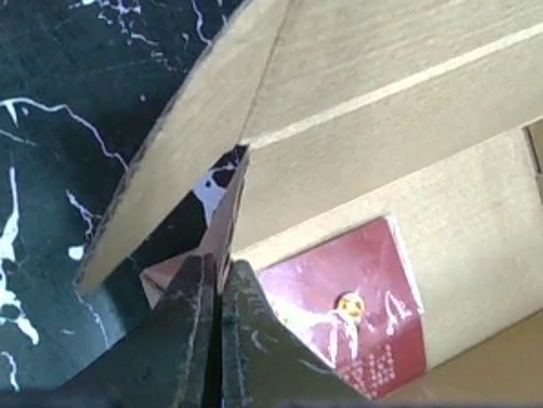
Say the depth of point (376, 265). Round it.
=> about 28 centimetres
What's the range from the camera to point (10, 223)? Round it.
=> about 25 centimetres
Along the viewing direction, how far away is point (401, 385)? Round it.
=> about 29 centimetres
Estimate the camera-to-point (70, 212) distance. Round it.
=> about 26 centimetres
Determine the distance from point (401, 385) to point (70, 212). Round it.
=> about 15 centimetres
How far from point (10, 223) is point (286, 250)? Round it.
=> about 10 centimetres
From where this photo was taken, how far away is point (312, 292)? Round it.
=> about 28 centimetres
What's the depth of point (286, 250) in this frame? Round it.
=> about 27 centimetres
